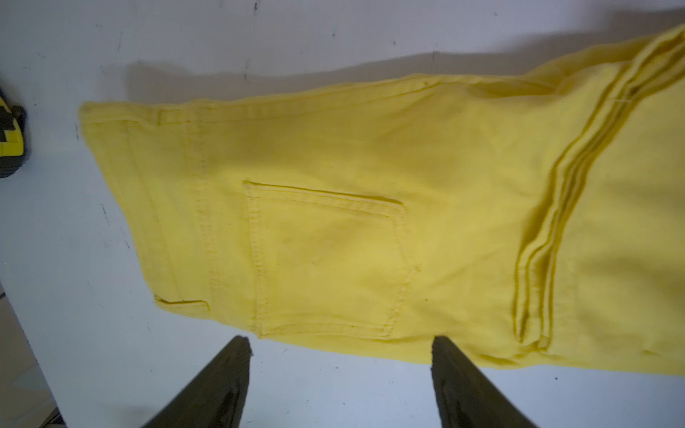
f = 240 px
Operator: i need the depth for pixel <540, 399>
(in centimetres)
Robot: I'd estimate 22.4 cm.
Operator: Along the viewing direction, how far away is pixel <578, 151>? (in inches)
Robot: Depth: 5.8 in.
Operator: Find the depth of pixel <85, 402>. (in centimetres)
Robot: Roughly 29.0 cm.
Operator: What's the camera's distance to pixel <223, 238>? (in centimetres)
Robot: 19.3 cm from the camera.
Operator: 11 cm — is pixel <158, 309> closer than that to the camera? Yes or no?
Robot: No.
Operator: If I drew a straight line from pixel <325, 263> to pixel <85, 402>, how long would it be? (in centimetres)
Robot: Somewhere around 36.5 cm.
